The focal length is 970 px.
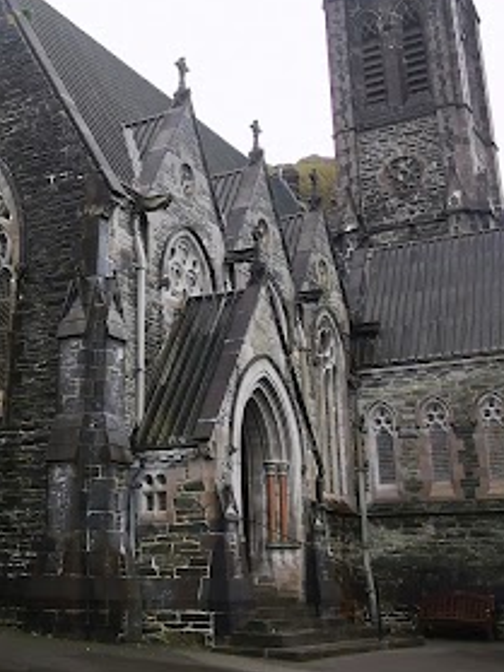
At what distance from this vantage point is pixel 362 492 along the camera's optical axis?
2898cm

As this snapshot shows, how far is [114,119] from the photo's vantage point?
22.9 meters

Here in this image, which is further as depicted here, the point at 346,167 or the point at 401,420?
the point at 346,167

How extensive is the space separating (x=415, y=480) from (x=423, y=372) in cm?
307

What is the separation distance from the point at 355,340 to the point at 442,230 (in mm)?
12364

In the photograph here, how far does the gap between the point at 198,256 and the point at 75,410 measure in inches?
261

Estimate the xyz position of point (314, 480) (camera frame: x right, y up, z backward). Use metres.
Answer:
(1.33, -3.12, -22.48)

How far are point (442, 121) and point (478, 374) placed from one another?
1745 centimetres

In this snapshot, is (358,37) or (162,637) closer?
(162,637)

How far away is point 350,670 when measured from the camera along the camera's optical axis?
16.2 metres

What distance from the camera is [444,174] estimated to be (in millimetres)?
41806

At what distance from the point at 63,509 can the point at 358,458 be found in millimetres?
13841

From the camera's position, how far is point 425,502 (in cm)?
2821

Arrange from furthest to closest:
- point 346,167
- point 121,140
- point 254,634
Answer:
point 346,167 → point 121,140 → point 254,634

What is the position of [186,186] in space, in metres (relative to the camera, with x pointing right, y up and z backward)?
(-1.51, 3.49, -22.42)

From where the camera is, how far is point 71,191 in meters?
18.9

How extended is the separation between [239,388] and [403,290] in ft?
45.8

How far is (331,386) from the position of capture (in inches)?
1133

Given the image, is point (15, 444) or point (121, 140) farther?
point (121, 140)

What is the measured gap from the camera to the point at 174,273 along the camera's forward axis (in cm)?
2157

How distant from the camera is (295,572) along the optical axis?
21.1m

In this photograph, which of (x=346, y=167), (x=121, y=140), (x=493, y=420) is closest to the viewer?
(x=121, y=140)

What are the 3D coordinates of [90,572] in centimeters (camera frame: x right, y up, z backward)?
(-269, -383, -1649)
